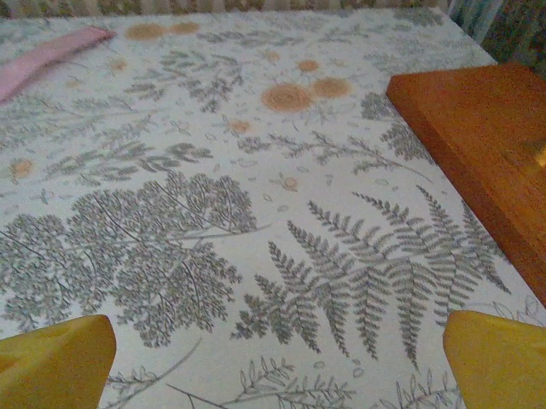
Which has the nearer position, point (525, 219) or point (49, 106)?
point (525, 219)

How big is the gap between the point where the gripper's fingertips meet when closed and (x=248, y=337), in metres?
0.066

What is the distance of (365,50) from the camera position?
325 mm

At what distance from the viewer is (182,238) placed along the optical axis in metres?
0.184

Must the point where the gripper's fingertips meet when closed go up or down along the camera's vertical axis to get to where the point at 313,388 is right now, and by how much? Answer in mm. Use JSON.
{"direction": "down", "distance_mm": 42}

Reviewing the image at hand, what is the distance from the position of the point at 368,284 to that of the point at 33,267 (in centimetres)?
17.3

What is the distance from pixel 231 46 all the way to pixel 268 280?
0.248 m

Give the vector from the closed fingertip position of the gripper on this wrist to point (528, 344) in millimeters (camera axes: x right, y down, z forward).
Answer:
(52, -6, -23)

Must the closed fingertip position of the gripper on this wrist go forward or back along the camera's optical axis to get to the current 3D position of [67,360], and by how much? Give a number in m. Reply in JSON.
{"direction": "back", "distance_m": 0.019}

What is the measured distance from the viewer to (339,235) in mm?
188

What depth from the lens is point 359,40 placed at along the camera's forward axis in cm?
33.9

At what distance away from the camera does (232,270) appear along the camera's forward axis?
0.173 meters

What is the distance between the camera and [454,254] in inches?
7.20

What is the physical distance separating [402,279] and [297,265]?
2.16 inches

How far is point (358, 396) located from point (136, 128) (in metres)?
0.219

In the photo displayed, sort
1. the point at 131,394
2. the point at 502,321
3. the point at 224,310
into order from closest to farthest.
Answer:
the point at 502,321
the point at 131,394
the point at 224,310

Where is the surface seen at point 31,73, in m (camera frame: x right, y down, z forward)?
(-0.209, -0.112, 0.283)

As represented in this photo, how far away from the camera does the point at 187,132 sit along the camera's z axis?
0.241 metres

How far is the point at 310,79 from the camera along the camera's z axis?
289 millimetres

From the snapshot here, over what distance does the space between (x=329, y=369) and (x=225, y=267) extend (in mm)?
70

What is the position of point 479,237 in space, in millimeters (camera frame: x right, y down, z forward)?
(118, 19, 190)

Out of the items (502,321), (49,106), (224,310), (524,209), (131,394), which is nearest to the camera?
(502,321)

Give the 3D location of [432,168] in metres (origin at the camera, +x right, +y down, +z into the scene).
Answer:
(0.107, -0.024, 0.225)

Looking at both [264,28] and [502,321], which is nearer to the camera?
[502,321]

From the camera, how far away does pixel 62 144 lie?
22.9cm

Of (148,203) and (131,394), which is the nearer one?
(131,394)

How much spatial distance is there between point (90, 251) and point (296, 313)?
0.114 m
